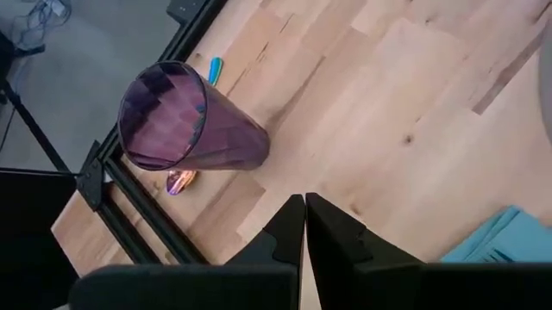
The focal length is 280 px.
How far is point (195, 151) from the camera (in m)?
0.213
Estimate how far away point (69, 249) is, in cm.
47.1
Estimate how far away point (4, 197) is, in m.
1.314
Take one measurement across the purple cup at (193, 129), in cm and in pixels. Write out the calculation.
Actual span: about 8.2 cm
Opposite edges: (192, 68), (194, 169)
Apparent span = sqrt((194 - 192)^2 + (169 - 68)^2) = 101 px
